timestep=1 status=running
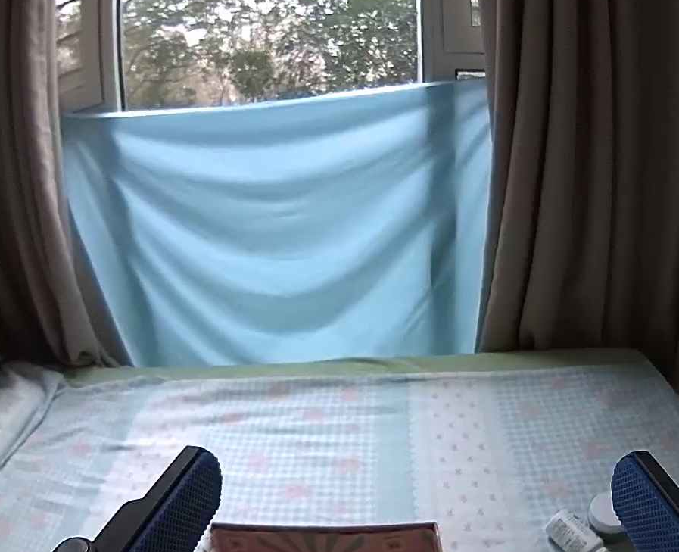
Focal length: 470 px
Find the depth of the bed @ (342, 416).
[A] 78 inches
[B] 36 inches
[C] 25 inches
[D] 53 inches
B

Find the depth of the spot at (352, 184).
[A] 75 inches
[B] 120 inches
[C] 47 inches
C

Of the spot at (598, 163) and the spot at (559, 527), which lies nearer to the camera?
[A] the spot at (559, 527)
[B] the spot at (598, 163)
A

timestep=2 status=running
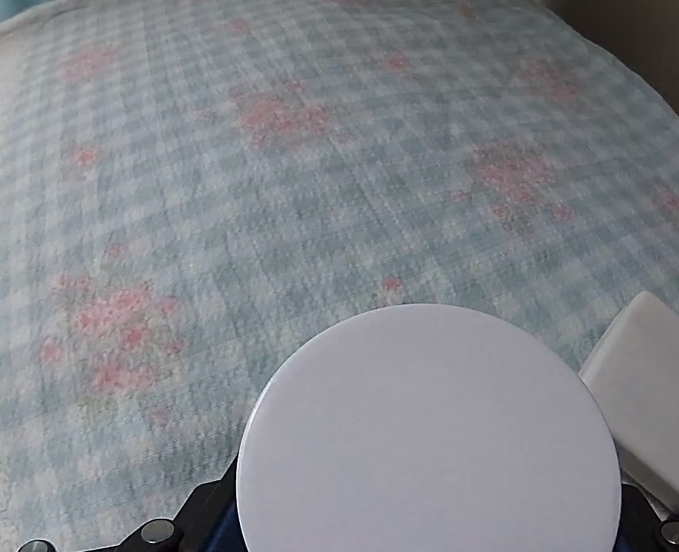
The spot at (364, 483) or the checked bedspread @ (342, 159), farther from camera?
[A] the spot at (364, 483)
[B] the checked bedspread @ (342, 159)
B

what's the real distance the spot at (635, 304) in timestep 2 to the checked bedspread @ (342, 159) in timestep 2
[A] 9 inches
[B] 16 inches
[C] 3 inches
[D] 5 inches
D

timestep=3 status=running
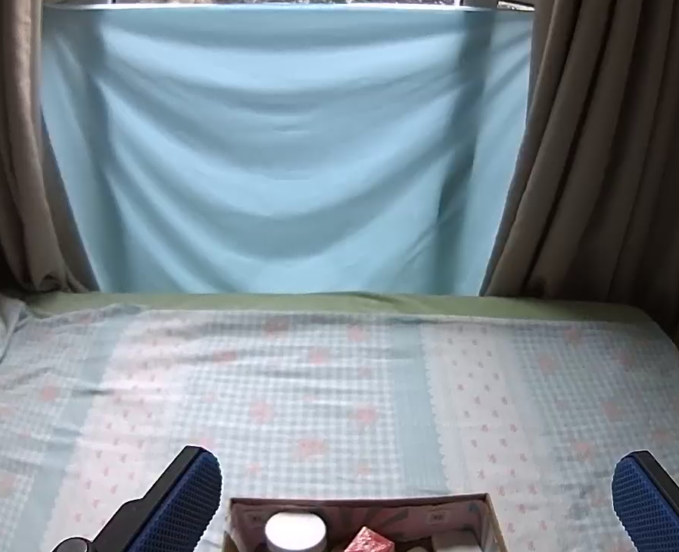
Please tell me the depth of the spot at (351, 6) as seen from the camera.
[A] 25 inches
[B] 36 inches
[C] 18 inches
B

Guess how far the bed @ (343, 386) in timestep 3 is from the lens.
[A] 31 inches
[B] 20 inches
A

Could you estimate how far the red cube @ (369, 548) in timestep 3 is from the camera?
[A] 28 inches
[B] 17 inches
B

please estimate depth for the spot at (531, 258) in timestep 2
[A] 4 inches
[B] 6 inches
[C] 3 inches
B

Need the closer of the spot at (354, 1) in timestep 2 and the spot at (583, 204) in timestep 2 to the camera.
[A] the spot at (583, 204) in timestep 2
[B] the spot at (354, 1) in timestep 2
A

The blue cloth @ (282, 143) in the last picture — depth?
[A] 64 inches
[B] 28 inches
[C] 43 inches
C

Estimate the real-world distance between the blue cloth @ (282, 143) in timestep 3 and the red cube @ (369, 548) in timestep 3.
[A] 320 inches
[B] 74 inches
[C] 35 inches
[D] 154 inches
C

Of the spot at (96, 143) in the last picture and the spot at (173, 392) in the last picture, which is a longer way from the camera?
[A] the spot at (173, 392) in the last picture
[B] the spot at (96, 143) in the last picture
B

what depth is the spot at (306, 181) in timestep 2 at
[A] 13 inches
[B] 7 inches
B

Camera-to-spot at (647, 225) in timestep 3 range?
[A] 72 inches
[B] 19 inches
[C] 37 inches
C

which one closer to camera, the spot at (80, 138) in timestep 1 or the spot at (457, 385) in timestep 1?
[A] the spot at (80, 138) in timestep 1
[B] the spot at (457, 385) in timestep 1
B

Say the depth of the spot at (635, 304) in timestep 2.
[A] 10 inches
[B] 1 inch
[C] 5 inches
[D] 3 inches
C

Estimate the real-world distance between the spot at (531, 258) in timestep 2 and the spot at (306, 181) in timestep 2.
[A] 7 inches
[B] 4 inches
B

